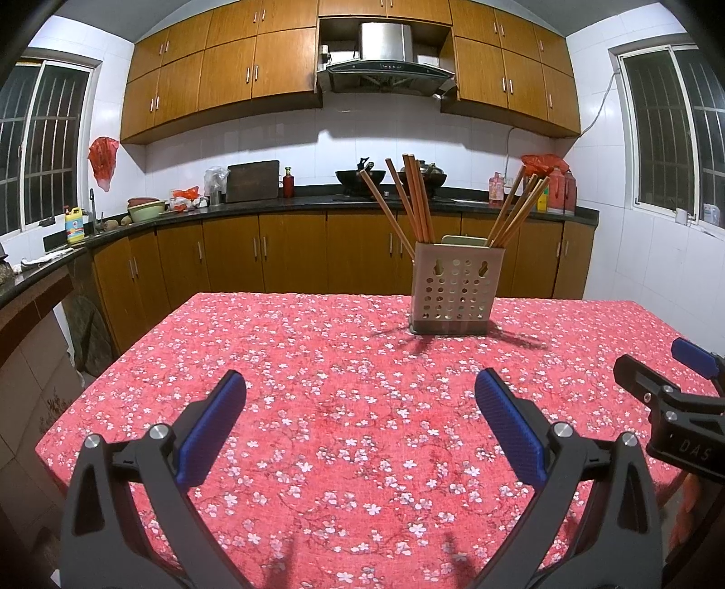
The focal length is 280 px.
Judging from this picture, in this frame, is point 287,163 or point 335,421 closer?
point 335,421

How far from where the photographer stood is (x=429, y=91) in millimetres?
1562

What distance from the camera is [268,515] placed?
6.08 inches

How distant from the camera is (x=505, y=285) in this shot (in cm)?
163.4

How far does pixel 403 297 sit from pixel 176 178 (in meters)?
2.28

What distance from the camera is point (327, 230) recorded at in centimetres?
147.5

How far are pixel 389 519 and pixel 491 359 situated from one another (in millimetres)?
263

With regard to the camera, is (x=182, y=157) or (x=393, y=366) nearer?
(x=393, y=366)

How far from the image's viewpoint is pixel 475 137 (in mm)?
1782

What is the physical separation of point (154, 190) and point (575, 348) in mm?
2805

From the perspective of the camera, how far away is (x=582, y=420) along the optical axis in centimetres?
22.1

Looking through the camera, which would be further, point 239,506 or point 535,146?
point 535,146

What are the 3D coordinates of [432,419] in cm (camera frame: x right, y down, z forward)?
(7.2, 12.7, 26.0)

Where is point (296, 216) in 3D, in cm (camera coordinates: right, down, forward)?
(-35.4, -42.8, 144.1)

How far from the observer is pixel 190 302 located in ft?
1.71

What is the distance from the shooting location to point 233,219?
1.43 m

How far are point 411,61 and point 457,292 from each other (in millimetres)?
1797
